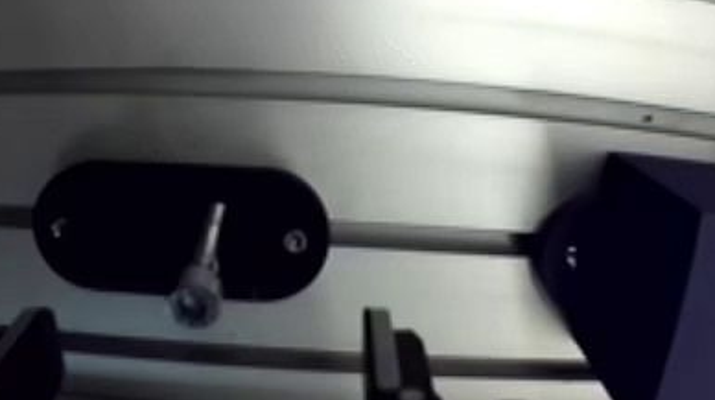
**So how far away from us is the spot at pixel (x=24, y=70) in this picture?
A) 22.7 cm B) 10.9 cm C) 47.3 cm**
A

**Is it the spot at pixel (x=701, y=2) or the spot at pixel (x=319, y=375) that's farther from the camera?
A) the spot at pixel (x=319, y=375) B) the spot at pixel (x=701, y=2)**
A

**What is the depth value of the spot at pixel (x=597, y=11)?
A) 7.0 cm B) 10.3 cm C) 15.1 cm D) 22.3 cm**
D

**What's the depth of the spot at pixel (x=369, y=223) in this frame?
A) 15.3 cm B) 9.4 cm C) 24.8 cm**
C

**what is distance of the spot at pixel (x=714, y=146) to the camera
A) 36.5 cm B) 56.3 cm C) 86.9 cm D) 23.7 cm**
D

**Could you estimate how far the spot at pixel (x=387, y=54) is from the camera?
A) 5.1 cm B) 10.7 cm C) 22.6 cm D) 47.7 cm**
C

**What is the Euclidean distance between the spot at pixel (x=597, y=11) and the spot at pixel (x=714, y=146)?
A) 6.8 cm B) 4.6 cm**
A

